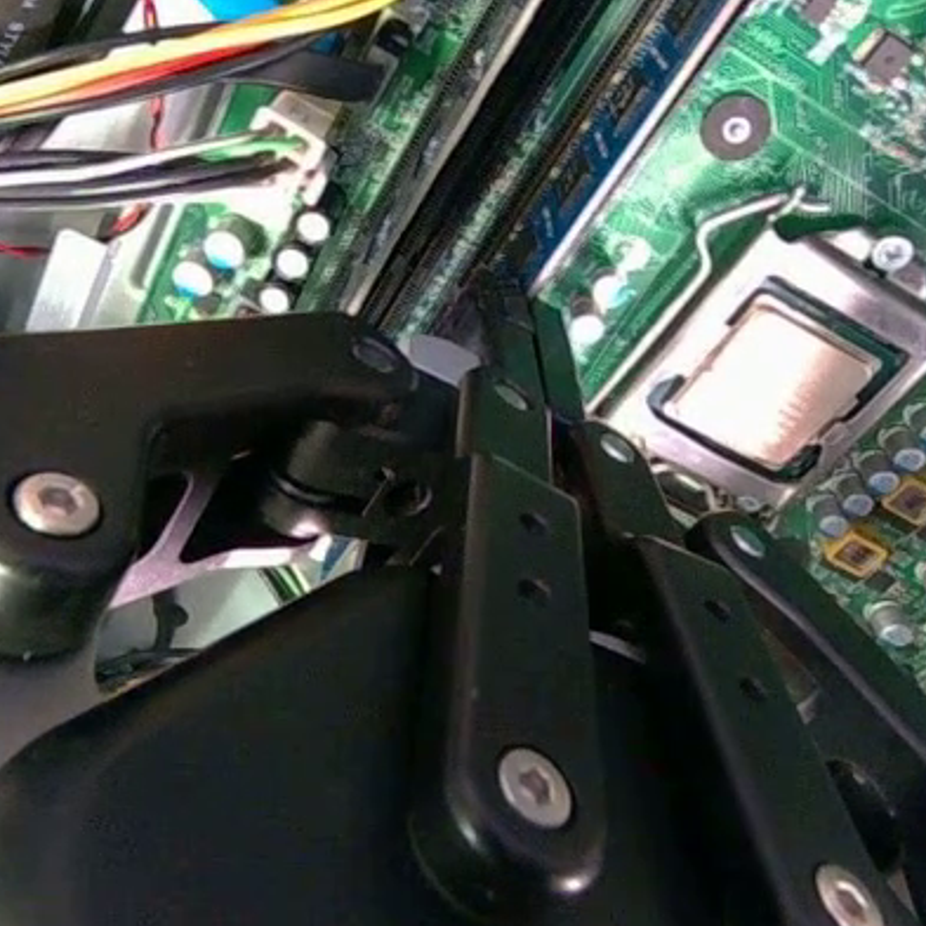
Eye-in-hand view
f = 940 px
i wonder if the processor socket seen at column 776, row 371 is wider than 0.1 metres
Nope
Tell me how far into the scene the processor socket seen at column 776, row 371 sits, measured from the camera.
~18.5 centimetres
